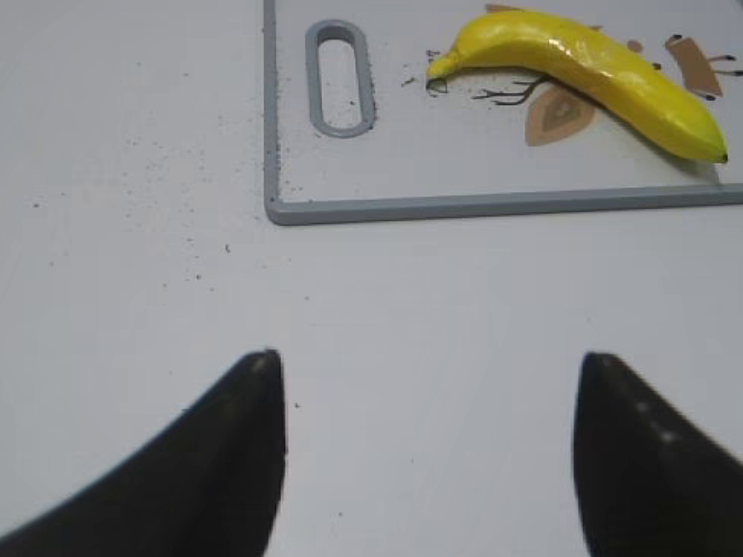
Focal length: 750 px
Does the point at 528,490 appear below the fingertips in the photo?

Yes.

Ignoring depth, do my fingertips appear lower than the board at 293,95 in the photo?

Yes.

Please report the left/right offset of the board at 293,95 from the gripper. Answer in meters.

I'd say 0.084 m left.

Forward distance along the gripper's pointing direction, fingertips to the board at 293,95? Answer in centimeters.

Approx. 37.4 cm.

